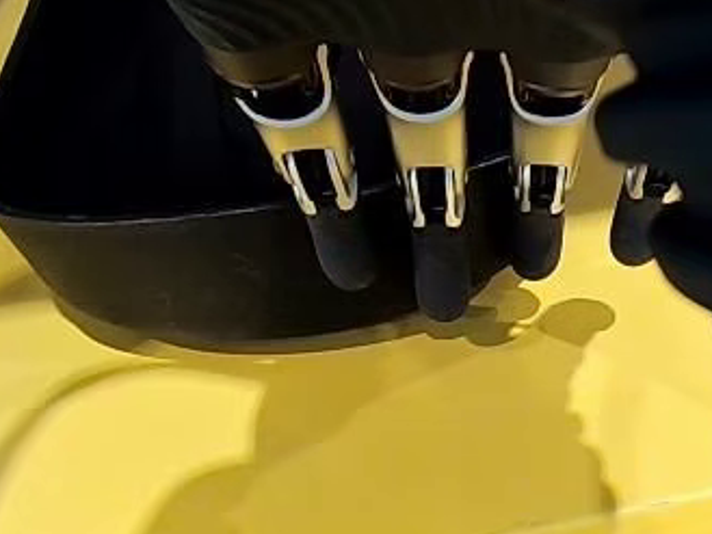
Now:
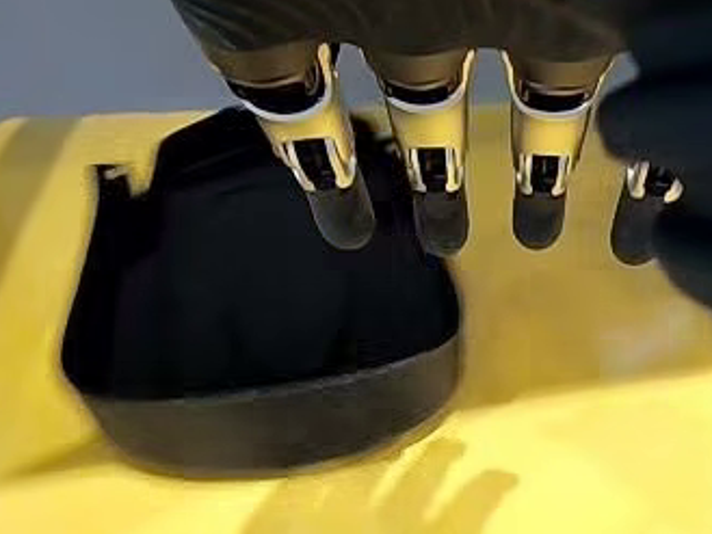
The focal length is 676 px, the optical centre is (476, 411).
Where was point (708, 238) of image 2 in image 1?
on the gripper
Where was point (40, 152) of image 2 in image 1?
out of view
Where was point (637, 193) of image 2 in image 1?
on the gripper
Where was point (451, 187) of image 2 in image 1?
on the gripper
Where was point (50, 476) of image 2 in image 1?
out of view
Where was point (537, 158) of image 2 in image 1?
on the gripper
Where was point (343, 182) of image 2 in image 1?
on the gripper
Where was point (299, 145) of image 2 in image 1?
on the gripper
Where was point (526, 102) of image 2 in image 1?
on the gripper
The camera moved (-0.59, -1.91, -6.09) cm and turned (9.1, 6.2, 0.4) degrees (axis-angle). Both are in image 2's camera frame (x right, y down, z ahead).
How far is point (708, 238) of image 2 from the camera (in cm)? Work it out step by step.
In image 1: it moves with the camera, so can't triangulate
Depth ≈ 6.1 cm
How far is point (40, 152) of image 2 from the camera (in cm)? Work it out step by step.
In image 1: out of view, so can't triangulate
Depth ≈ 38.8 cm
